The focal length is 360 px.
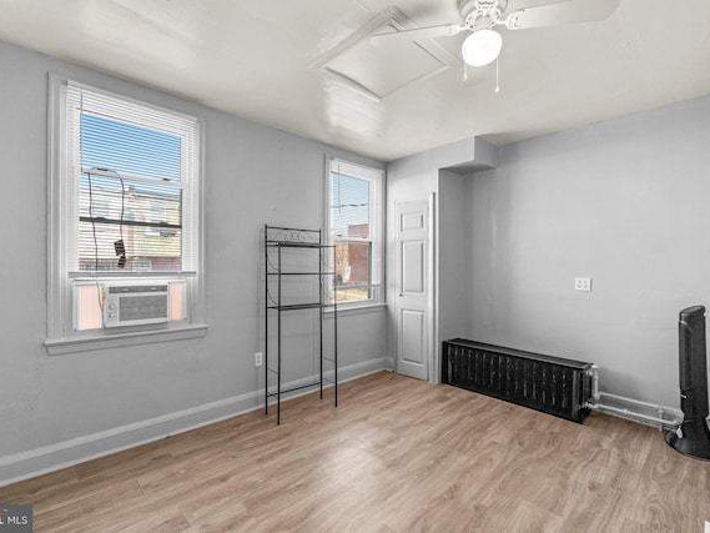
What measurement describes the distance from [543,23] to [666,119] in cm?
224

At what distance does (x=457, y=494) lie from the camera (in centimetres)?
205

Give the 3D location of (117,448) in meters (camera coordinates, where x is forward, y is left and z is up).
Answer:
(2.40, 1.62, -1.24)

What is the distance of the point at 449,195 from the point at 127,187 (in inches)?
121

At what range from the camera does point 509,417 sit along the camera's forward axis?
308 centimetres

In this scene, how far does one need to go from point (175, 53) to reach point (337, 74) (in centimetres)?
100

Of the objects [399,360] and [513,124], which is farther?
[399,360]

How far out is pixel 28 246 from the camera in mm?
2099

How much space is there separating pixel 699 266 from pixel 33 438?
15.4 ft

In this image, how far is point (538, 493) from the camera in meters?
2.07

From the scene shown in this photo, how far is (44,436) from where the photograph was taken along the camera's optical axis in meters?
2.14

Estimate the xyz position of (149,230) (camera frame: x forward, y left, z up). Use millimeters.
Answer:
(2590, 1516, 267)

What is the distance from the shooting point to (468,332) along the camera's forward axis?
13.6 ft

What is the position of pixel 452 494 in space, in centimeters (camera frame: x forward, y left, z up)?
(205, -55, -129)

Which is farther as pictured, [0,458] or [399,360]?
[399,360]

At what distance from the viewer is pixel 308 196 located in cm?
358

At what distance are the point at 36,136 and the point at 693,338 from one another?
4.40 m

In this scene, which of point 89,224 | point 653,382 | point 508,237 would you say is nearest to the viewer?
point 89,224

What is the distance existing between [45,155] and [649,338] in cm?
457

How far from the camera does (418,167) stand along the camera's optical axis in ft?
13.4

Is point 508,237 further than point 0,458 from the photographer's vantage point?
Yes

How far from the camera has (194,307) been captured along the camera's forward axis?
9.20ft

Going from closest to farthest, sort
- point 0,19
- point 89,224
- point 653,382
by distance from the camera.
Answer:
1. point 0,19
2. point 89,224
3. point 653,382
